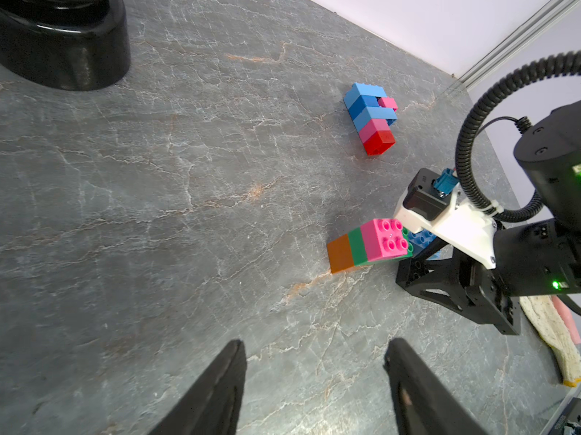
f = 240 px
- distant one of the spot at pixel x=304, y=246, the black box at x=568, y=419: The black box at x=568, y=419
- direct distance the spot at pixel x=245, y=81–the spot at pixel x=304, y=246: 19.9 centimetres
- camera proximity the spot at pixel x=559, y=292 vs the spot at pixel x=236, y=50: The spot at pixel x=559, y=292
